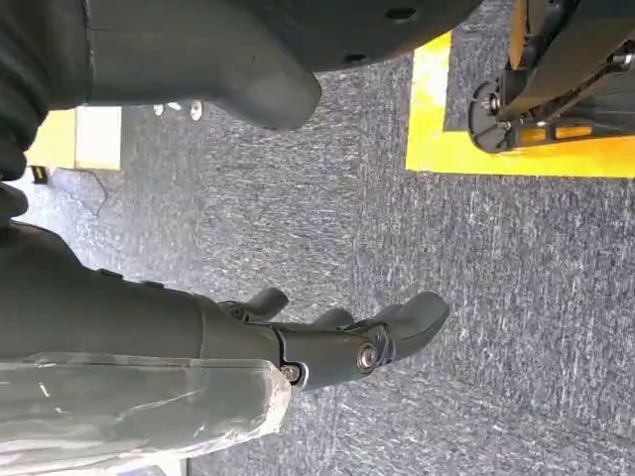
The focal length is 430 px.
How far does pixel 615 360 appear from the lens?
50.6cm

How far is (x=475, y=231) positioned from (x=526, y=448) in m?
0.311

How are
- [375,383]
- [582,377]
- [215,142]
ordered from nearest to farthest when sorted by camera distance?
1. [582,377]
2. [375,383]
3. [215,142]

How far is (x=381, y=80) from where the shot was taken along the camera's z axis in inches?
28.62

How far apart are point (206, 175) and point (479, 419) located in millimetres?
824

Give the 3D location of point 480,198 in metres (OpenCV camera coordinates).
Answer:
(0.236, -0.057, 0.612)

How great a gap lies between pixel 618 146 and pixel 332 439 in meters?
0.690

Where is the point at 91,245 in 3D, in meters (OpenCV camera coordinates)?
(-0.844, 0.028, 1.623)

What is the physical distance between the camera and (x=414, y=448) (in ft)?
2.319

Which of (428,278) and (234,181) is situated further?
(234,181)

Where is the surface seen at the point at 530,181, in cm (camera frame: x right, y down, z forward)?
(28.4, -7.5, 56.4)

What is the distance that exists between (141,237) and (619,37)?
1326 mm

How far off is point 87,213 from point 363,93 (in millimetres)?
1287

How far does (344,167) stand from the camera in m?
0.789

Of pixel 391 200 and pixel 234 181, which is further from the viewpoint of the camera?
pixel 234 181

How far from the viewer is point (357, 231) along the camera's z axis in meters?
0.774

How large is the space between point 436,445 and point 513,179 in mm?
433

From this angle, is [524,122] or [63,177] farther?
[63,177]

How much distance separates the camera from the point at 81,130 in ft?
4.948

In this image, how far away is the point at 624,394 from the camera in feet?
1.645

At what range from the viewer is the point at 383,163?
2.394 feet

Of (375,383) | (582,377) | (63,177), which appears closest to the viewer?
(582,377)

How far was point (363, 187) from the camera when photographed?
76.1 centimetres
